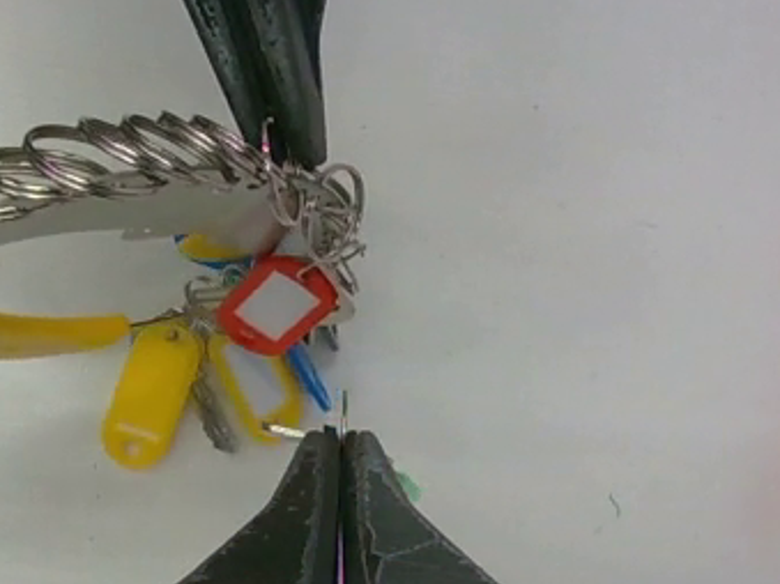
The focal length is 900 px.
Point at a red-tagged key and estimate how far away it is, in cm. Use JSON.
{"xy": [286, 297], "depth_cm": 19.9}
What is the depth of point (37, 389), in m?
0.287
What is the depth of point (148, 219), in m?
0.165
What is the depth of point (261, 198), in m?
0.170
